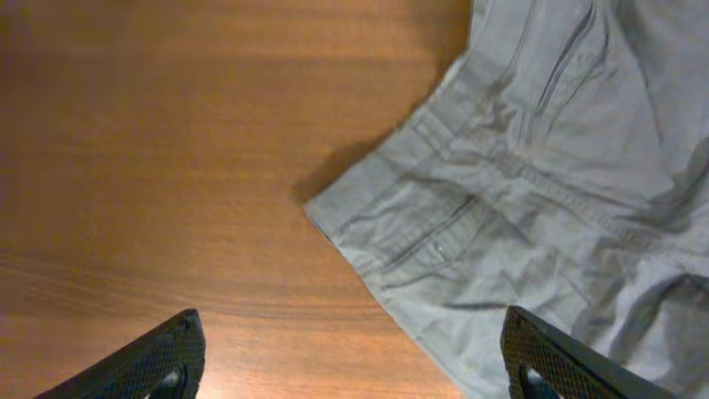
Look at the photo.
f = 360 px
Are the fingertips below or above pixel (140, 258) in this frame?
Below.
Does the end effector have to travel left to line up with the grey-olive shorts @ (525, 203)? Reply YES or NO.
NO.
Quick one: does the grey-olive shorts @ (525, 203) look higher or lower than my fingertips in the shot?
Higher.
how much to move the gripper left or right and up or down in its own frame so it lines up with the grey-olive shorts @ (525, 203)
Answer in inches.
Right 6.5 inches, down 3.3 inches.
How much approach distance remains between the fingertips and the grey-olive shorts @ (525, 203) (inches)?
9.6 inches.
